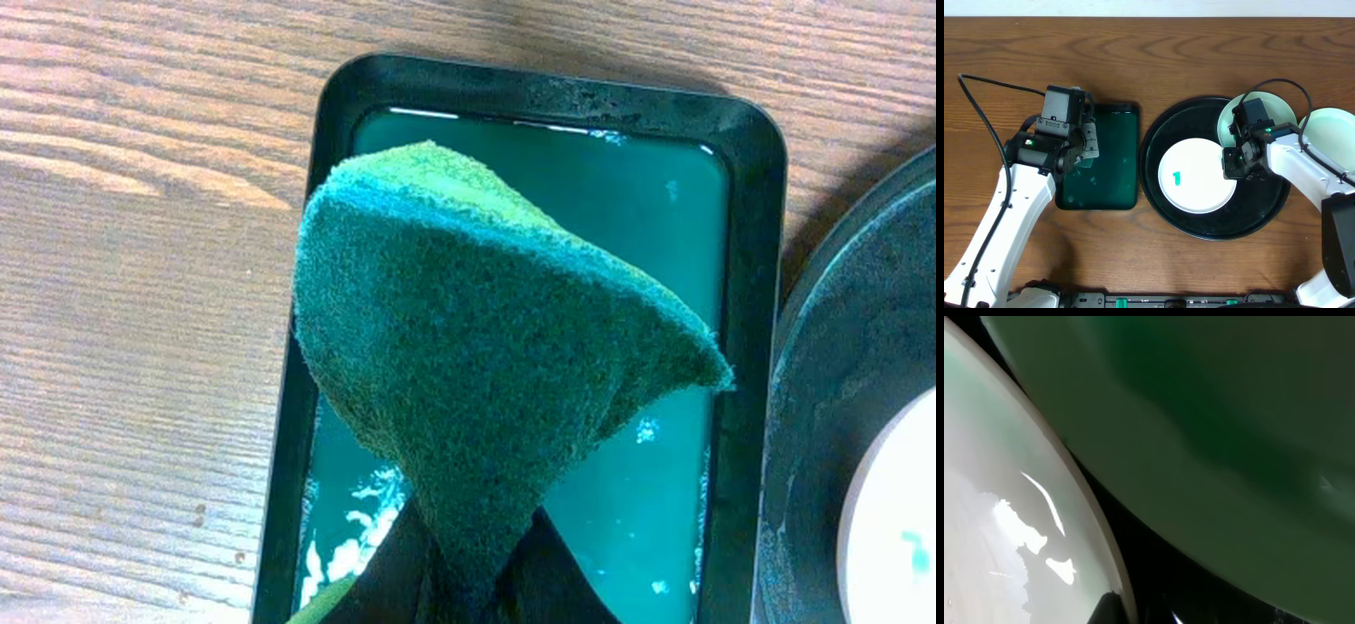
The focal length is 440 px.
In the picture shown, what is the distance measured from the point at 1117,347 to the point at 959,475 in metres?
0.05

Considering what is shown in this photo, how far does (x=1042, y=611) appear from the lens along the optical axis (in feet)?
0.35

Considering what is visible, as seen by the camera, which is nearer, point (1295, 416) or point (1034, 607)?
point (1295, 416)

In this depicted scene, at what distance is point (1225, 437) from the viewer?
0.09 metres

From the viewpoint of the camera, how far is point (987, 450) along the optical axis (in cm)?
9.7

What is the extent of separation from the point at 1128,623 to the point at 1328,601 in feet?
0.13

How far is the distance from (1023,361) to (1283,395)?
0.162 ft

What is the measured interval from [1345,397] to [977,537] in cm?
8.6

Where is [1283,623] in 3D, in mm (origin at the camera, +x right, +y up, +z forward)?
(31, -36, 103)

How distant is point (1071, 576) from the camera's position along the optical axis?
10.3 centimetres

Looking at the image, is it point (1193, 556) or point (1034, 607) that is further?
point (1034, 607)

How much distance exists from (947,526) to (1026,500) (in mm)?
22

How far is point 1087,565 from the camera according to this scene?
101 millimetres

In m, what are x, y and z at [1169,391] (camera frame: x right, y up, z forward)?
(0.004, 0.015, 0.084)

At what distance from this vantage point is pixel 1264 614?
0.338 ft

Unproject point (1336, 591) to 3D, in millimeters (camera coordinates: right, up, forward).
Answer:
(33, -21, 78)

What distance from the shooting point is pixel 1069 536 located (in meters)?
0.10

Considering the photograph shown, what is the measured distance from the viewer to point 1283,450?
8.7 cm

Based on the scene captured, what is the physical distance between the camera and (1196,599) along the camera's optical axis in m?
0.10

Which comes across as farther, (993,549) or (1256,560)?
(993,549)

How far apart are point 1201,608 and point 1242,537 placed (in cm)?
3.2
